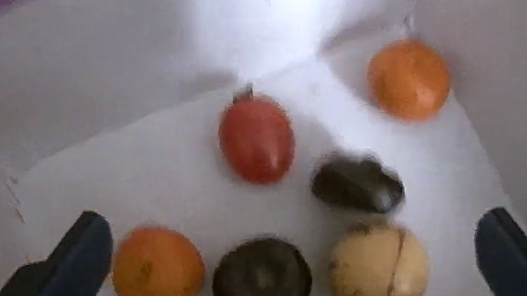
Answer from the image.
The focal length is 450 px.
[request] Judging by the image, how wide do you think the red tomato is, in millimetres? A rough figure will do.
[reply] 33 millimeters
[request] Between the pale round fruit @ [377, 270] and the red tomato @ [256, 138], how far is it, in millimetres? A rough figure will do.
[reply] 75 millimeters
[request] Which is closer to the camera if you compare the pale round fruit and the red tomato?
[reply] the pale round fruit
